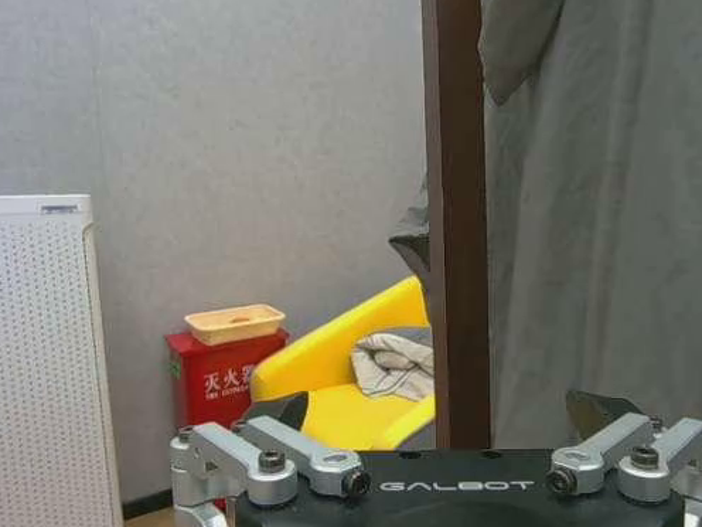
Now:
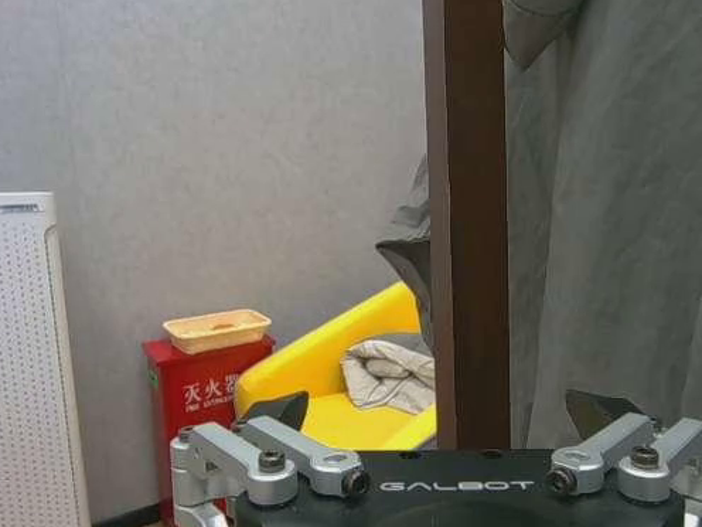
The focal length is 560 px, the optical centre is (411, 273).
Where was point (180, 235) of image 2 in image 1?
[200, 235]
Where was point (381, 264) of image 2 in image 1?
[390, 259]
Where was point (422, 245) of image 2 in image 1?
[427, 238]
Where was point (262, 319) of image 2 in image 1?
[277, 313]
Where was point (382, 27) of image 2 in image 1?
[390, 38]
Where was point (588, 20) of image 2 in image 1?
[542, 75]
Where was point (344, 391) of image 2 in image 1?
[354, 381]
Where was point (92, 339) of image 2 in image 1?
[119, 331]
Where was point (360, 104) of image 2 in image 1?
[368, 110]
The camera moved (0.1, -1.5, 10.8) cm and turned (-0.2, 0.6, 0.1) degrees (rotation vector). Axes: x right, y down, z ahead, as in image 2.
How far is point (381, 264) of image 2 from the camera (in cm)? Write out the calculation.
In image 1: (390, 259)
Lens distortion: small
With the camera's turn undone = (390, 259) rotated by (0.2, -0.6, -0.1) degrees = (384, 257)
Disparity in y = 257 - 264 = -7 px, too small to triangulate
Estimated depth: about 219.4 cm
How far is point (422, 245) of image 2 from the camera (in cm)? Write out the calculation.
In image 1: (427, 238)
Lens distortion: small
With the camera's turn undone = (427, 238) rotated by (0.2, -0.6, -0.1) degrees = (421, 236)
Disparity in y = 236 - 245 = -9 px, too small to triangulate
Estimated depth: about 48.3 cm
